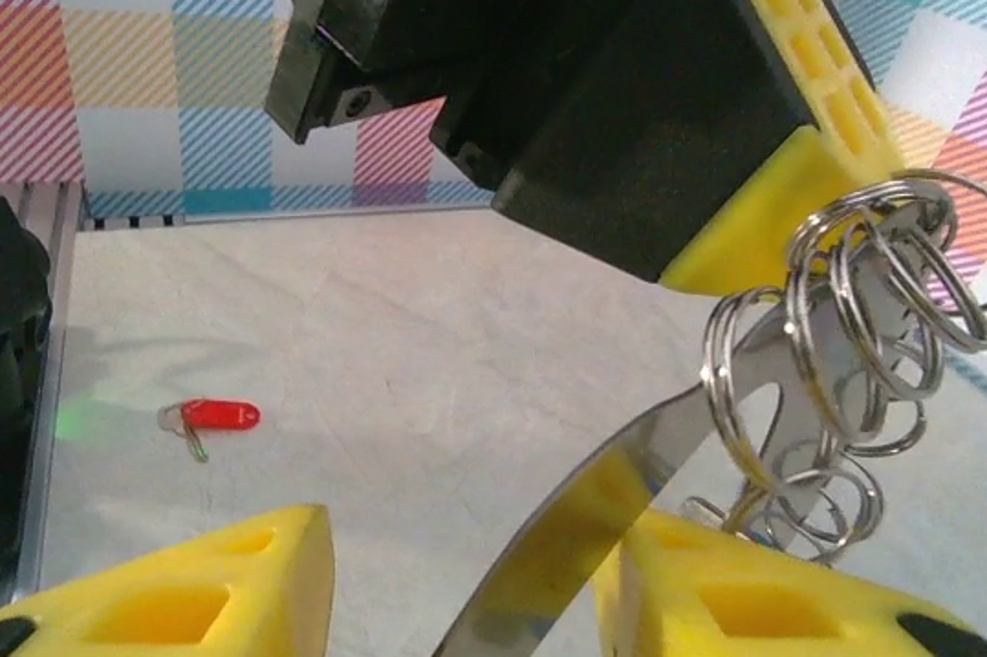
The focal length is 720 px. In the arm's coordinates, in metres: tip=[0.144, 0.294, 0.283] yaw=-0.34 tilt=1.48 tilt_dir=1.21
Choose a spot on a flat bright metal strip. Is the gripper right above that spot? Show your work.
Flat bright metal strip: pixel (605, 516)
Spot straight below the gripper: below the image
Error right in the image ≈ 0.012 m
Error up in the image ≈ -0.007 m (measured parallel to the ground, though from here the point appears above the landing spot)
Image right, in the arm's axes = (cos(yaw), sin(yaw)) = (cos(-0.34), sin(-0.34)) = (0.943, -0.333)
Image up, in the arm's axes = (-sin(yaw), cos(yaw)) = (0.333, 0.943)
Move = error right × image right + error up × image up = 0.012 × (0.943, -0.333) + (-0.007) × (0.333, 0.943) = (0.009, -0.011) m
New position = tip + move = (0.144, 0.294) + (0.009, -0.011) = (0.153, 0.283) m
Length of the move = √(0.009² + (-0.011)²) = 0.014 m
Lined up (within 0.02 m)? 0.014 < 0.02, so yes
